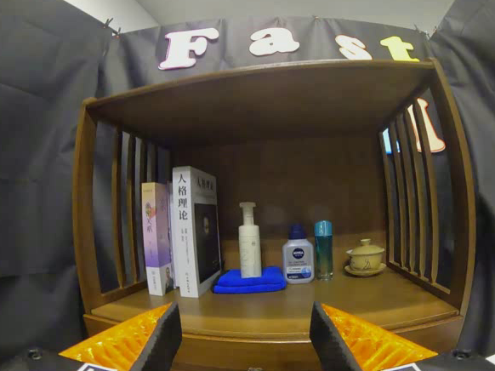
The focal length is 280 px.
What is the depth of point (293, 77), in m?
0.363
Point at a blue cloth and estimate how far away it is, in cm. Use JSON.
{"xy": [233, 284], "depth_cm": 48.2}
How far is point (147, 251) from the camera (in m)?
0.470
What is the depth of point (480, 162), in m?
0.872
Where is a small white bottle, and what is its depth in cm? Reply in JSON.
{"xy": [248, 231], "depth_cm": 55.2}
